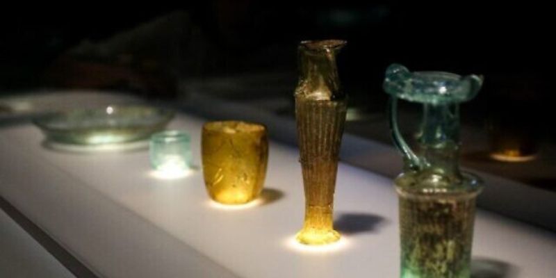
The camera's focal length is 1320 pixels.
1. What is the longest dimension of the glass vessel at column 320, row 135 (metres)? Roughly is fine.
Around 0.20 m.
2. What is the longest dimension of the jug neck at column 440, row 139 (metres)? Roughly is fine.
Around 0.06 m.
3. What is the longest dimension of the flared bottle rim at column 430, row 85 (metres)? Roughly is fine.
Around 0.08 m.
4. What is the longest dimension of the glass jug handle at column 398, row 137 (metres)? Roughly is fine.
Around 0.07 m.
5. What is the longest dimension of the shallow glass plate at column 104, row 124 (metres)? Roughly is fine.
Around 0.19 m.
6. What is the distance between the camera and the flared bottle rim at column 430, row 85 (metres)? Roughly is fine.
Around 1.12 m.
